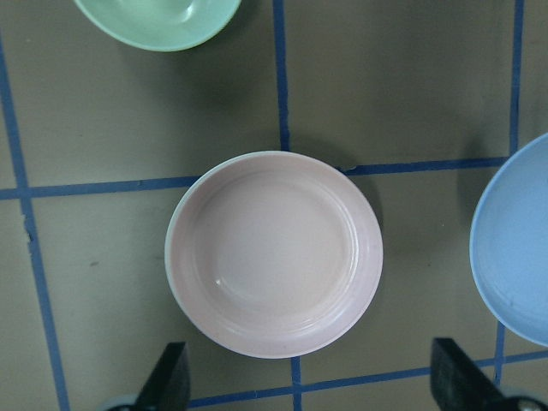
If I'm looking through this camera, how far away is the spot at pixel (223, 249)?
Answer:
~16.4 in
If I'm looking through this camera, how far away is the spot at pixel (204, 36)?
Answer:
~13.5 in
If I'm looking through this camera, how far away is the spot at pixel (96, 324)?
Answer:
~16.6 in
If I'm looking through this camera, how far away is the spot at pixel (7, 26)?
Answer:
~13.9 in
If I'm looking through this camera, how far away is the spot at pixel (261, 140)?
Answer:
~15.9 in
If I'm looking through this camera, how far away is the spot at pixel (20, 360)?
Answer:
~16.5 in
